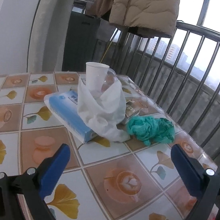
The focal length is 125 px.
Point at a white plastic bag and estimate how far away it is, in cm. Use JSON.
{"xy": [103, 113], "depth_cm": 21.4}
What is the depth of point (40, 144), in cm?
19.2
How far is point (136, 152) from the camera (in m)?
0.26
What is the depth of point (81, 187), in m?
0.16
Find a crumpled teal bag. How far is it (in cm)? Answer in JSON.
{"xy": [149, 130], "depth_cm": 25.2}
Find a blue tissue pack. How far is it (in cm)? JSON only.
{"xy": [66, 113], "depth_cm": 23.9}
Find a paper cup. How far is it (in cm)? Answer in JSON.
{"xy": [95, 76], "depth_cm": 36.4}
